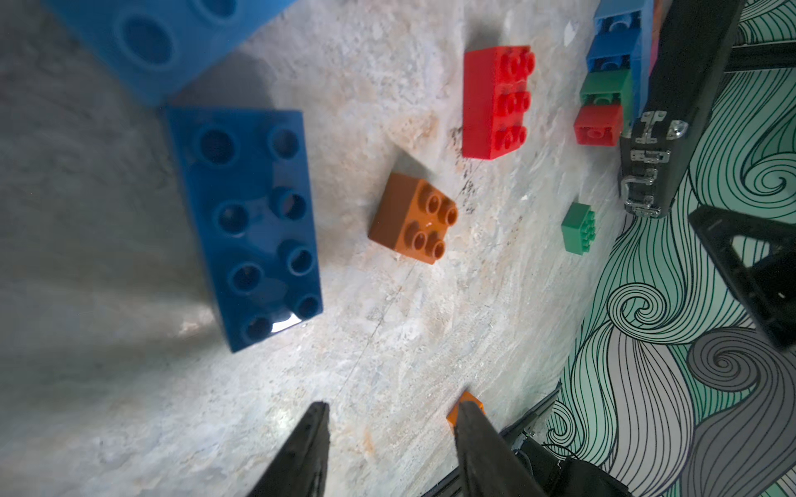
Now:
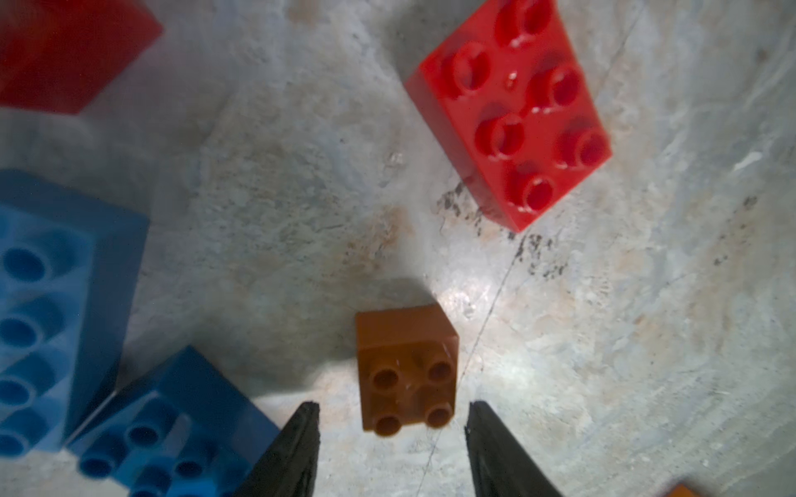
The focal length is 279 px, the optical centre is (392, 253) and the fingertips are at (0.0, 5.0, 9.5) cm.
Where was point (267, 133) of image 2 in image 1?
[408, 10]
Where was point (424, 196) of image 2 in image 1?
[448, 121]
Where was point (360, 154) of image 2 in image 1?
[437, 70]
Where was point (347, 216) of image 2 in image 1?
[416, 100]
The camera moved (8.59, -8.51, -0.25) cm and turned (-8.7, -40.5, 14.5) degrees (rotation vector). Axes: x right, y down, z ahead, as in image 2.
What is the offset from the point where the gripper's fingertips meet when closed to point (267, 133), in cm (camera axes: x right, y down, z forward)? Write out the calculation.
Same point in image 1: (408, 10)
Lens distortion: small
Without the rotation = (408, 10) rotated by (8.7, 40.5, -14.5) degrees = (567, -193)
Shift in y = -193 - 133 = -326 px
Pixels from centre = -193 - 253 = -446 px
Depth = (focal length * move down - pixels from centre * move ahead) / shift = (279 * (-8.51) - (-446) * (-0.25)) / (-326) = (-2374.29 - 111.5) / (-326) = -2485.79 / (-326) = 7.6 cm
Right of the camera: about -3.4 cm
Down from the camera: about -3.1 cm
From the fingertips = (right, down, depth) - fingertips = (-3.4, -3.1, 7.6) - (0.0, 5.0, 9.5) = (-3.4, -8.1, -1.9) cm
Between the fingers? no
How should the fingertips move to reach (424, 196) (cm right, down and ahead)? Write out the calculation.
Same point in image 1: (448, 121)
Lens distortion: small
Without the rotation = (448, 121) rotated by (8.7, 40.5, -14.5) degrees = (690, -81)
Shift in y = -81 - 196 = -277 px
Pixels from centre = -81 - 253 = -334 px
Depth = (focal length * move down - pixels from centre * move ahead) / shift = (279 * (-8.51) - (-334) * (-0.25)) / (-277) = (-2374.29 - 83.5) / (-277) = -2457.79 / (-277) = 8.9 cm
Right of the camera = (x - centre x) * depth / focal length = (424 - 392) * 8.9 / 279 = 1.0 cm
Down from the camera = (y - centre y) * depth / focal length = (196 - 253) * 8.9 / 279 = -1.8 cm
From the fingertips = (right, down, depth) - fingertips = (1.0, -1.8, 8.9) - (0.0, 5.0, 9.5) = (1.0, -6.8, -0.6) cm
Between the fingers? no
